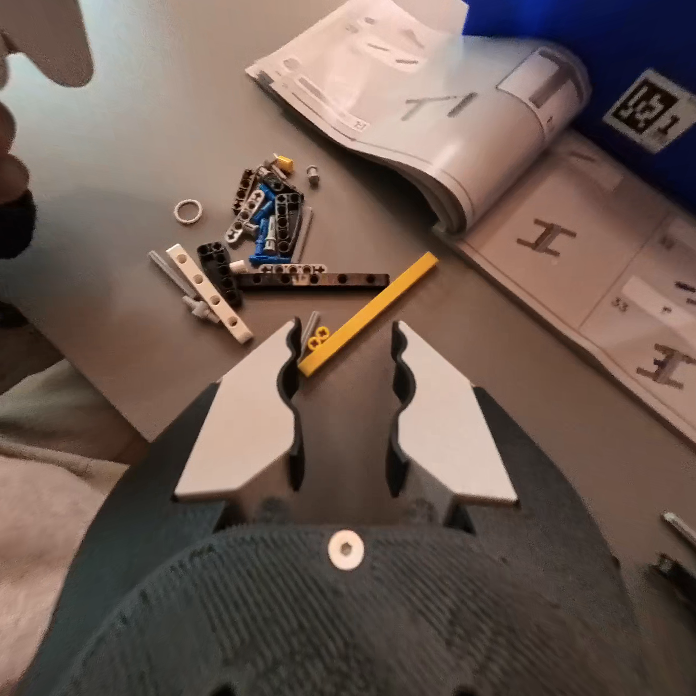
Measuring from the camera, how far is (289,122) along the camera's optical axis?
0.648ft

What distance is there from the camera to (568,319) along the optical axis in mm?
170

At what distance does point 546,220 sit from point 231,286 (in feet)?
0.651

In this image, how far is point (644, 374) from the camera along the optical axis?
0.539 feet

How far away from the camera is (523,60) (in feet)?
0.572

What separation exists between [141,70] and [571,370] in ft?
1.119

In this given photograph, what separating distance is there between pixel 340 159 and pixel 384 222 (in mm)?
54

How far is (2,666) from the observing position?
0.278ft

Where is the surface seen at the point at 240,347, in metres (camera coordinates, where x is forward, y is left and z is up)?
(0.163, 0.060, 0.000)

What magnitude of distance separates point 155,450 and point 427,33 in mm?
309

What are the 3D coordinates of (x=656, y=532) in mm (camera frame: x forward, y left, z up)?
(150, -158, -94)

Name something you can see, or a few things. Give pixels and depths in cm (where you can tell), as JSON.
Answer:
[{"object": "black beam", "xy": [312, 280], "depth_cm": 17.0}, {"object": "grey table", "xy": [132, 132], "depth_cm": 19.1}, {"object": "white ring", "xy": [188, 212]}, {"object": "long yellow beam", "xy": [369, 312], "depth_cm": 16.4}, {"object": "instruction booklet", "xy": [433, 124], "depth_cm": 16.9}, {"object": "white beam", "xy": [209, 293], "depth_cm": 16.1}]

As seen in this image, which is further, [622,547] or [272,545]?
[622,547]

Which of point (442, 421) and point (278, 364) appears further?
point (278, 364)

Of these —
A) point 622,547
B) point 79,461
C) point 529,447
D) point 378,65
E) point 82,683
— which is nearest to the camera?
point 82,683

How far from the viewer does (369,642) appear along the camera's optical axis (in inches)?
1.59

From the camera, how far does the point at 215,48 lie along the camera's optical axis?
20.8cm

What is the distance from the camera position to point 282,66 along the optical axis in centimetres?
19.5
